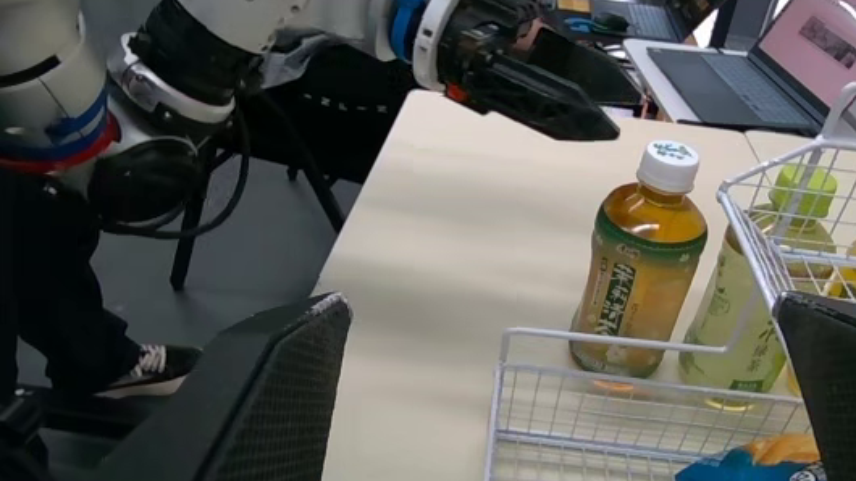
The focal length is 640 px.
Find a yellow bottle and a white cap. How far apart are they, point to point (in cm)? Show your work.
Yellow bottle: pixel (651, 230), depth ≈ 33.2 cm
White cap: pixel (669, 165), depth ≈ 31.7 cm
Offset in the image plane ≈ 3.2 cm
Depth offset = 33.2 - 31.7 = 1.5 cm
Straight-line distance = sqrt(offset in the image plane^2 + depth offset^2) = sqrt(3.2^2 + 1.5^2) = 3.5 cm
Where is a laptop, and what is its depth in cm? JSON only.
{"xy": [837, 31], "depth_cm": 104.4}
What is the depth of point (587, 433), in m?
0.357
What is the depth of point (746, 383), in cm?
36.5
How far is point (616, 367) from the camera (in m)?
0.377
